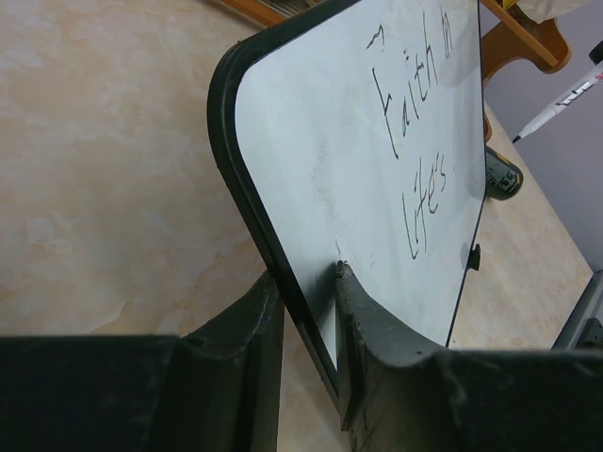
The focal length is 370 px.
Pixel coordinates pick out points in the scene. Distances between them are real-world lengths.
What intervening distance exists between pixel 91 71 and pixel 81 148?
0.235ft

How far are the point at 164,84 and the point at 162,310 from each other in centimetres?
19.1

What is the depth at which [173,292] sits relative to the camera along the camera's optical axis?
24.3 cm

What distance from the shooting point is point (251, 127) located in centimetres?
10.0

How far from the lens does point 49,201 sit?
22.2cm

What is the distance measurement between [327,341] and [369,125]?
3.77 inches

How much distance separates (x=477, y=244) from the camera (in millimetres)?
438

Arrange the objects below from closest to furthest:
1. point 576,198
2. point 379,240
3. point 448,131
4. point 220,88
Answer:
point 220,88 < point 379,240 < point 448,131 < point 576,198

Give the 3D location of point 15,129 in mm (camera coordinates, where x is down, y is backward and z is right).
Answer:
(-61, -229, -183)

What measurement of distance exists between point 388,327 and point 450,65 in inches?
10.82

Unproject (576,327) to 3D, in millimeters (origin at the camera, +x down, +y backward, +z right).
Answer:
(151, -546, 405)

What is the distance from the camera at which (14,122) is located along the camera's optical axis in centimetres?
23.0

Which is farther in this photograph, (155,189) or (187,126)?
(187,126)

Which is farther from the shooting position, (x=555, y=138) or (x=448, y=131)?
(x=555, y=138)

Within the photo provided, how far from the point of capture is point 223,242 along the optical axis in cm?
27.9

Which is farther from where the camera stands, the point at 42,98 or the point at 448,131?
the point at 448,131

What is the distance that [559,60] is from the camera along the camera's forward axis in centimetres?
51.5

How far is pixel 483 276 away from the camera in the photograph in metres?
0.469

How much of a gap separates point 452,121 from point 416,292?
15.5cm

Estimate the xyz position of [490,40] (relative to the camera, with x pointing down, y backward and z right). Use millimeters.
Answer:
(-263, -516, 261)

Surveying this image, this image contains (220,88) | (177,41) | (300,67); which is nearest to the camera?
(220,88)

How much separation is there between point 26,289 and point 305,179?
17.8cm

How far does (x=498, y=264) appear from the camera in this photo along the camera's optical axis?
50.4 cm
